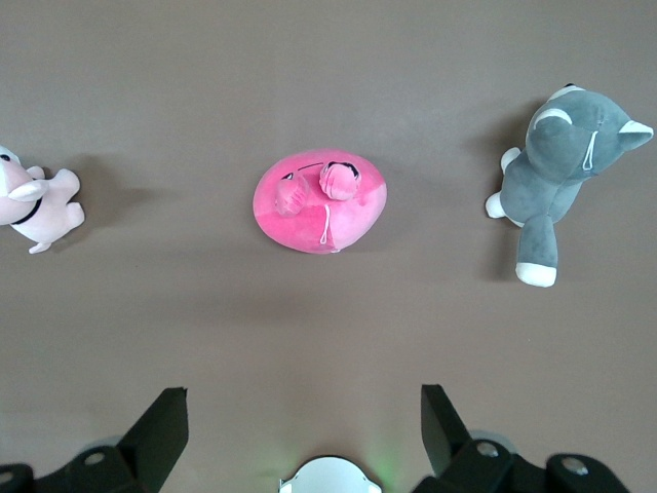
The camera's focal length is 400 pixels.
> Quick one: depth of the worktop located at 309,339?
0.694 m
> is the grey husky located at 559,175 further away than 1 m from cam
No
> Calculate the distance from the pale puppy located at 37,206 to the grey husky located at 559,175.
0.735 m
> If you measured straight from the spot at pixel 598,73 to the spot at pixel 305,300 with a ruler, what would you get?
0.581 m
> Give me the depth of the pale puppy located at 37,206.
0.580 m
